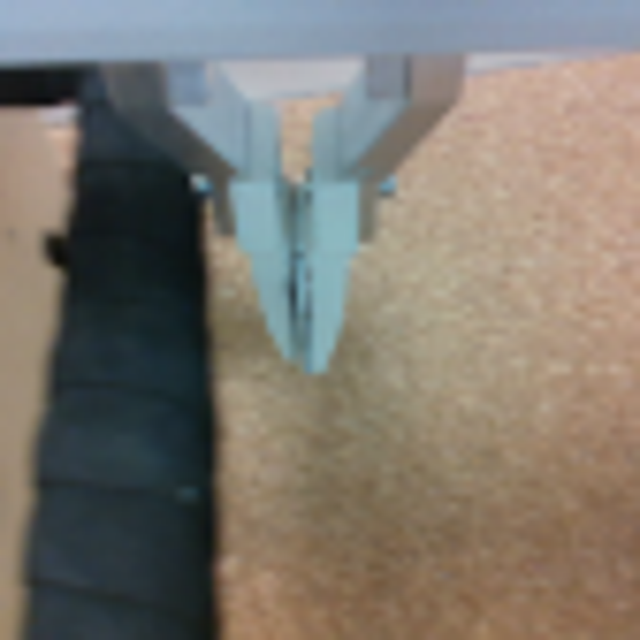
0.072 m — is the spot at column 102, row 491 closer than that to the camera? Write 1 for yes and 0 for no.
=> 0
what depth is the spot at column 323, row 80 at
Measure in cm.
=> 43.1 cm
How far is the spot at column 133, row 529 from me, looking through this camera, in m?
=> 0.118 m
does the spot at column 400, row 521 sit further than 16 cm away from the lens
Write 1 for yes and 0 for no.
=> 1
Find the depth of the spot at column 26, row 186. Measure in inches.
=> 16.4 in
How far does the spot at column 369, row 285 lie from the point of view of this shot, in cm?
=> 34.8 cm
